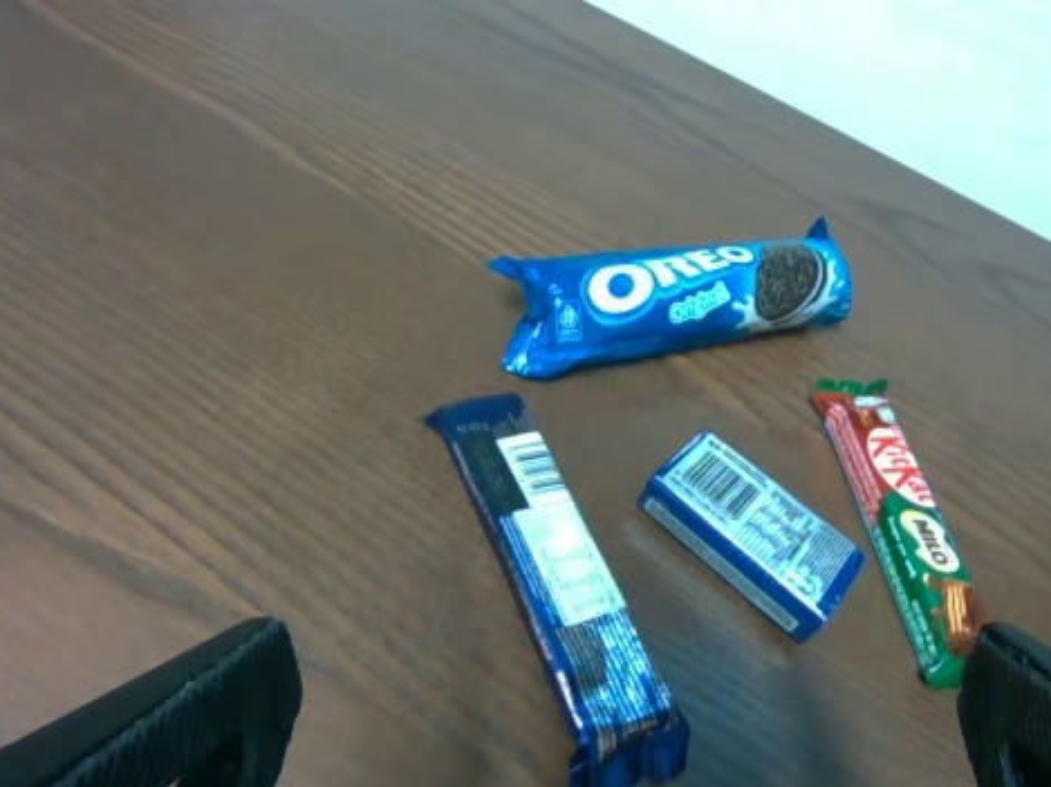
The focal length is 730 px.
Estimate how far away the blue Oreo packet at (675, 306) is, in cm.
31.1
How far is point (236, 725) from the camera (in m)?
0.083
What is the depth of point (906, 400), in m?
0.368
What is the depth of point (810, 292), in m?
0.345
